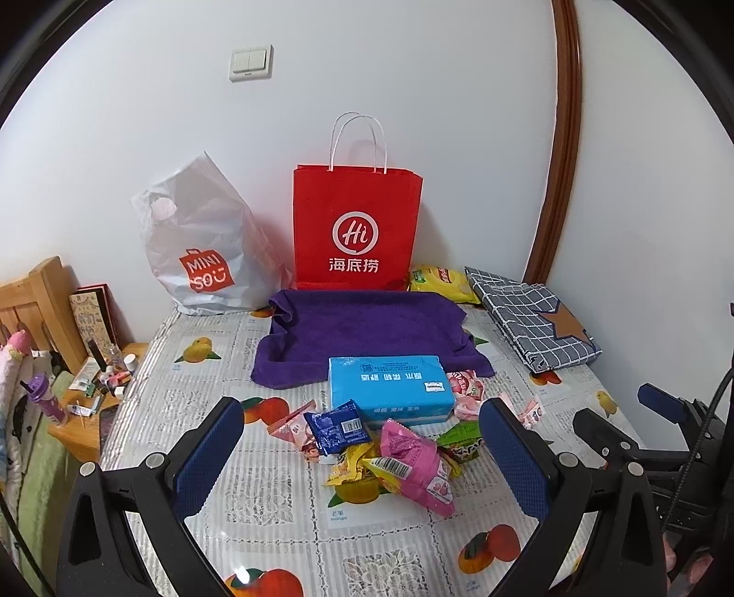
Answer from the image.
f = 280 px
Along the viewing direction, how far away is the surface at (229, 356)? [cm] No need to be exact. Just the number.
43
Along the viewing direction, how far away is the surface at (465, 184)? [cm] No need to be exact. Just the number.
60
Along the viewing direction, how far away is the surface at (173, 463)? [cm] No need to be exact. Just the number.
6
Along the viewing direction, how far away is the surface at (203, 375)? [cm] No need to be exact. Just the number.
39
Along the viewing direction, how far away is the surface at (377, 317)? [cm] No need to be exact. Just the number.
56
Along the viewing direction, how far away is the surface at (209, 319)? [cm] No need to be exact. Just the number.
51
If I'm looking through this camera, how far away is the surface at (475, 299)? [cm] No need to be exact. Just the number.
63
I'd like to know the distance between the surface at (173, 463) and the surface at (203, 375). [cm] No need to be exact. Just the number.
39
